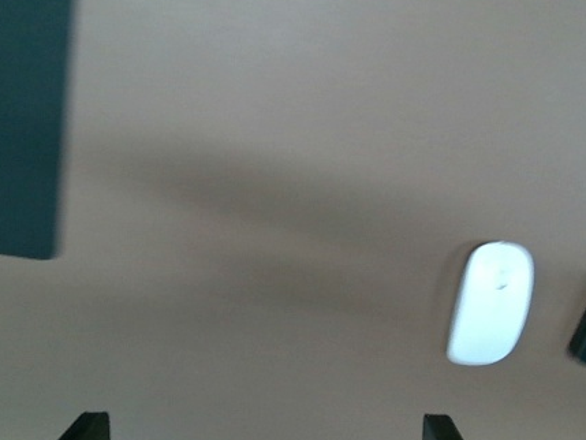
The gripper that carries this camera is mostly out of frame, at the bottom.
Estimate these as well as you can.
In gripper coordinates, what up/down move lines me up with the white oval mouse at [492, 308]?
The gripper's vertical error to the white oval mouse at [492, 308], expressed in its own frame, is 30 millimetres down.
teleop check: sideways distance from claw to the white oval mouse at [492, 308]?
For the white oval mouse at [492, 308]: 169 millimetres to the right.
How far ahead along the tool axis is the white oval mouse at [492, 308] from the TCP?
Approx. 273 millimetres.
